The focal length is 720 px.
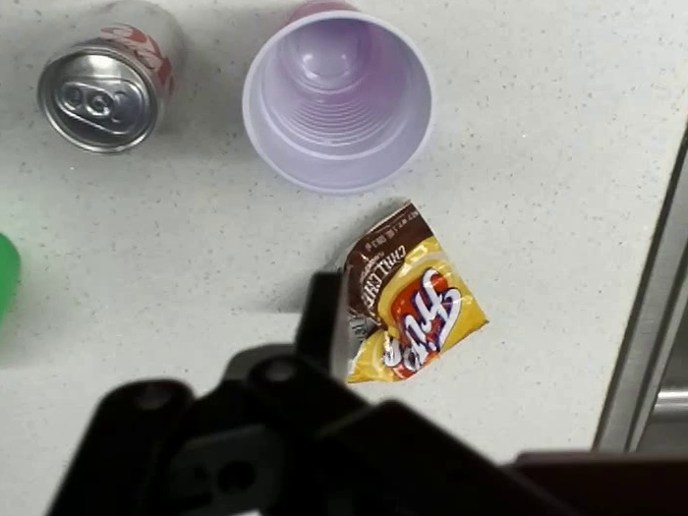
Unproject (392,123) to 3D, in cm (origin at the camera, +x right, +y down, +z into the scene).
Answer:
(2.7, -7.4, 39.3)

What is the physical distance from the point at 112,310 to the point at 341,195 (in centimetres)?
25.3

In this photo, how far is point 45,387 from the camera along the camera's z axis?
574mm

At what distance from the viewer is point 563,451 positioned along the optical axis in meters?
0.645

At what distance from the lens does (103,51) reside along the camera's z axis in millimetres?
342

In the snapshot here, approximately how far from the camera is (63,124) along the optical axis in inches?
14.03

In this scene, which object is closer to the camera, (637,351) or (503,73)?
(503,73)

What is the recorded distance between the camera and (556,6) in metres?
0.437

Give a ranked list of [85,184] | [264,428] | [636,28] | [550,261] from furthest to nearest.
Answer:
[550,261]
[85,184]
[636,28]
[264,428]

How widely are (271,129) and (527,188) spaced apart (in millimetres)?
211

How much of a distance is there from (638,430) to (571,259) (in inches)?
7.93

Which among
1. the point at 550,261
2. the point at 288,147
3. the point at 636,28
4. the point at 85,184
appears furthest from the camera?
the point at 550,261

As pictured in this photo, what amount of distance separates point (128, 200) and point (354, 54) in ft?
0.596

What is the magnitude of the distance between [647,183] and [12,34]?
427 mm

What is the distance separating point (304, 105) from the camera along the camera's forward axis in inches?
16.71

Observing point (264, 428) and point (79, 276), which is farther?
point (79, 276)

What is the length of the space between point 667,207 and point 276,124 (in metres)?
0.304

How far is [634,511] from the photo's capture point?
3.37 inches

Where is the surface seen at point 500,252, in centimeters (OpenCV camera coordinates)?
(11.7, -0.5, 53.0)

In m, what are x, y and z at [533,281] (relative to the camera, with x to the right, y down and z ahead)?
(0.146, 0.018, 0.545)

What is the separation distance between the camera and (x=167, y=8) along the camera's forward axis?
0.436 meters

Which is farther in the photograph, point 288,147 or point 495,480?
point 288,147

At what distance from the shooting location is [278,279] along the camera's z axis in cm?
53.5
